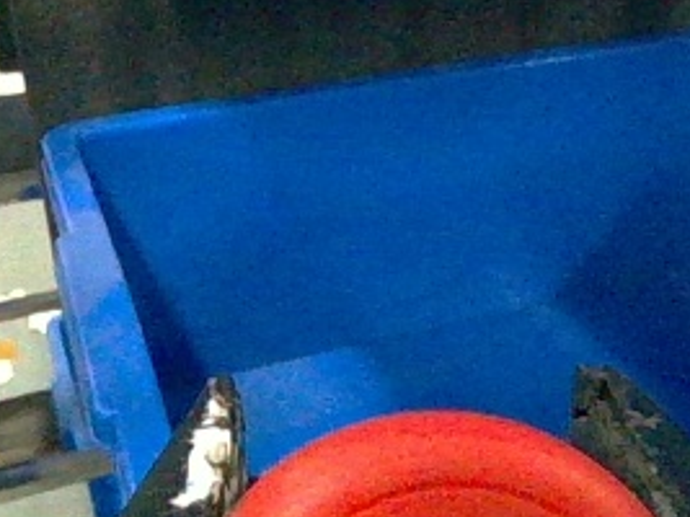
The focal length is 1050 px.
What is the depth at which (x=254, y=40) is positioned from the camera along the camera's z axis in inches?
21.01

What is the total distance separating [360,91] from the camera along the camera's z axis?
544 mm

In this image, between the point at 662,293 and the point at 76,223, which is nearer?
the point at 76,223

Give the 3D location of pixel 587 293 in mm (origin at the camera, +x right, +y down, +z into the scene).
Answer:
(151, 21, 662)

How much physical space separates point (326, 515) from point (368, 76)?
508 millimetres

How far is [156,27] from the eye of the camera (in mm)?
514

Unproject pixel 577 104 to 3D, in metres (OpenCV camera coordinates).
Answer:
(0.132, -0.089, 0.597)

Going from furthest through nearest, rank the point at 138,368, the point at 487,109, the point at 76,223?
the point at 487,109 > the point at 76,223 > the point at 138,368

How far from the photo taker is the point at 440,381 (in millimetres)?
595

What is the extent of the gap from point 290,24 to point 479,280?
0.197 m

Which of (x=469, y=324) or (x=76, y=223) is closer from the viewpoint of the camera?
(x=76, y=223)

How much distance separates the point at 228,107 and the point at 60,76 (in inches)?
3.30

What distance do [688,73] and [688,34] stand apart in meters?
0.023

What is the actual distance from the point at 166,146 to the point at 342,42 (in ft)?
0.360

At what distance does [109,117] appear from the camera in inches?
20.52

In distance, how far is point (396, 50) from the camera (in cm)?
56.4

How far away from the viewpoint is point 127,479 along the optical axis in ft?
0.980

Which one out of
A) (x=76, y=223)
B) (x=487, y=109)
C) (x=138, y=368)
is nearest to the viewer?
(x=138, y=368)

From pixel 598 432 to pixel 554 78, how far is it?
510 millimetres

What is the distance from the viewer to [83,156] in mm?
509

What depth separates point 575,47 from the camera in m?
0.593

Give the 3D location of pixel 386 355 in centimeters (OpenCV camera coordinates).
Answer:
(2.4, 5.5, 61.3)
